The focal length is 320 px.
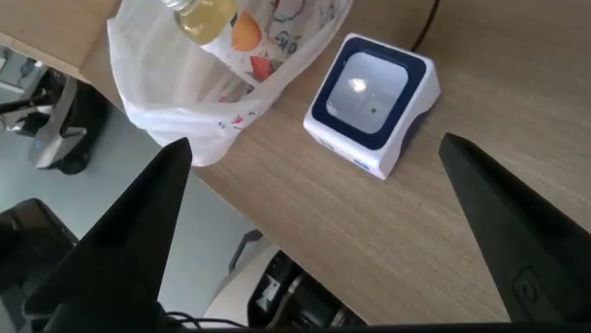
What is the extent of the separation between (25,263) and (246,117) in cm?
42.2

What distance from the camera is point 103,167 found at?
68.24 inches

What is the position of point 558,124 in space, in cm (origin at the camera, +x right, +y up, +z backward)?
(24.4, 3.9, -29.6)

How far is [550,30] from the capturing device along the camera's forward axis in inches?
12.49

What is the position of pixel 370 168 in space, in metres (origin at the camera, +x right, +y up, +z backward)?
(0.077, -0.002, -0.328)

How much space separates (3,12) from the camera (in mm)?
538

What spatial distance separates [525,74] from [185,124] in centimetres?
36.0

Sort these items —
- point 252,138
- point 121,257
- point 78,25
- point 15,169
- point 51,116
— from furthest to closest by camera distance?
point 15,169, point 51,116, point 78,25, point 252,138, point 121,257

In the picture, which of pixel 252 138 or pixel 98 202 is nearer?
pixel 252 138

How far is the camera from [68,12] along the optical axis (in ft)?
1.984

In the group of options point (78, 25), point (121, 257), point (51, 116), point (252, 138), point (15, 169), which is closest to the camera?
point (121, 257)

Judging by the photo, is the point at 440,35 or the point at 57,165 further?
the point at 57,165

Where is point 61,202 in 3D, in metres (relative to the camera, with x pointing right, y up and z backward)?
(-1.364, -0.210, -1.809)

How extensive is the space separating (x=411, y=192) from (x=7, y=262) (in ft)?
1.931

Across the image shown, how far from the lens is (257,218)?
0.400 m

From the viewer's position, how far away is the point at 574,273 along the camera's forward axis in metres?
0.067

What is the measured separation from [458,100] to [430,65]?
0.224 feet

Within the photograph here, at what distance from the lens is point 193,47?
442mm

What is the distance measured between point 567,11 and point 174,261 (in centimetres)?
145.1

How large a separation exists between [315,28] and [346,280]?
12.61 inches

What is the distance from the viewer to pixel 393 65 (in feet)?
0.998

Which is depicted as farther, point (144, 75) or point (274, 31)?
point (274, 31)

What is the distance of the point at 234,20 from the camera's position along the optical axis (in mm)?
324
